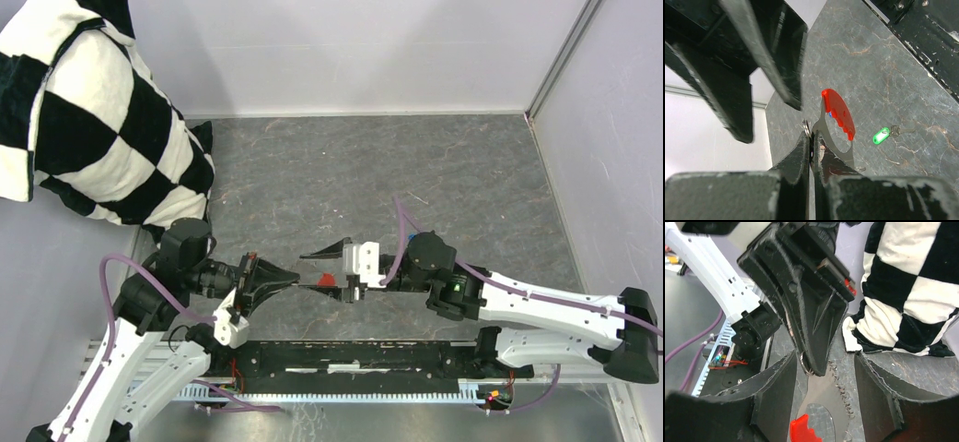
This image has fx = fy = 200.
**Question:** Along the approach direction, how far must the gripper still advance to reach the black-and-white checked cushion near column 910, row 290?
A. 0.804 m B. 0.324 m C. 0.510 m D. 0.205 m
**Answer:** B

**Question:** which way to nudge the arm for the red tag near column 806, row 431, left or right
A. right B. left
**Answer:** B

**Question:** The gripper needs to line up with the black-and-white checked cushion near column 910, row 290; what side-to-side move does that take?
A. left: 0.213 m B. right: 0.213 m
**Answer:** B

